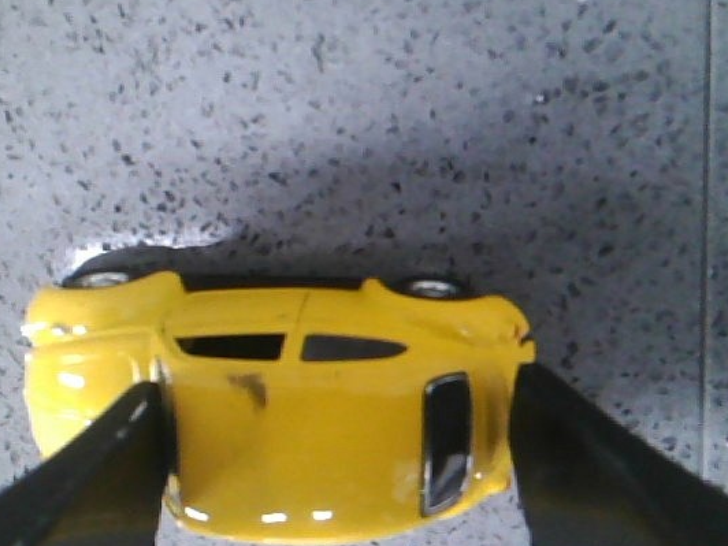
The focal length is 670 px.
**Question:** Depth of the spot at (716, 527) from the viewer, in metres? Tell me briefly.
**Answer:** Along the camera's viewing axis, the spot at (716, 527) is 0.071 m out.

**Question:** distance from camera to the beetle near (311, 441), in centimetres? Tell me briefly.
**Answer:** The beetle near (311, 441) is at a depth of 11.0 cm.

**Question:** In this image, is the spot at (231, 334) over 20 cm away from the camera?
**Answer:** no

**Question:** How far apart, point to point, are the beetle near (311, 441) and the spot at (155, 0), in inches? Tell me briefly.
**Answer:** Taking depth into account, the beetle near (311, 441) and the spot at (155, 0) are 3.7 in apart.

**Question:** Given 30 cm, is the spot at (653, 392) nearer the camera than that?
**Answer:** yes

